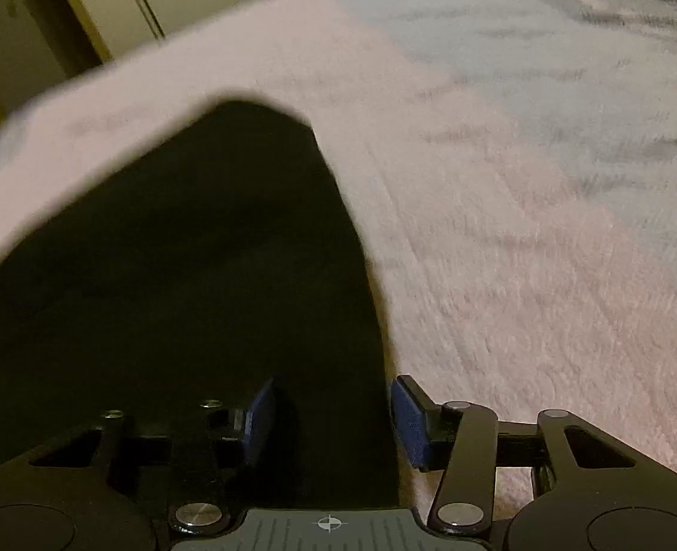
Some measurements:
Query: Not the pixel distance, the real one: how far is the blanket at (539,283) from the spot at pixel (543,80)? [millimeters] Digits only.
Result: 229
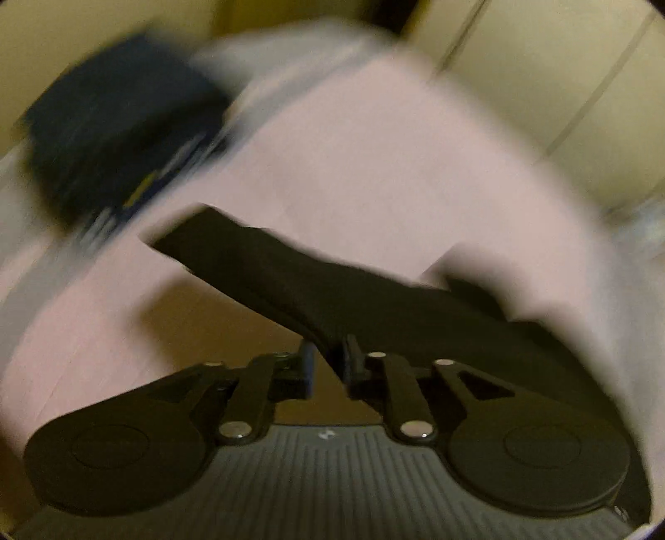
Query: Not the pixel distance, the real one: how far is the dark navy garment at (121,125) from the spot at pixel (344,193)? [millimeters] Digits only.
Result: 352
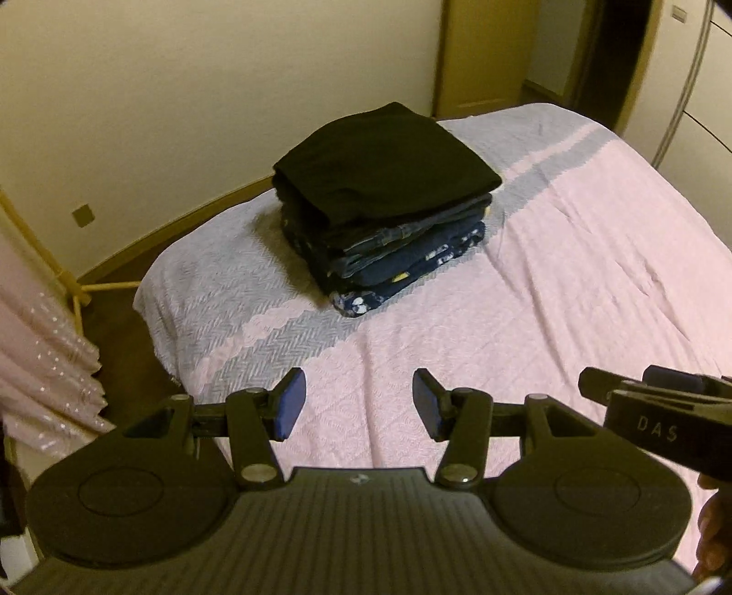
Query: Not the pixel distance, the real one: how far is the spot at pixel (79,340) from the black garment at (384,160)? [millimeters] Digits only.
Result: 1038
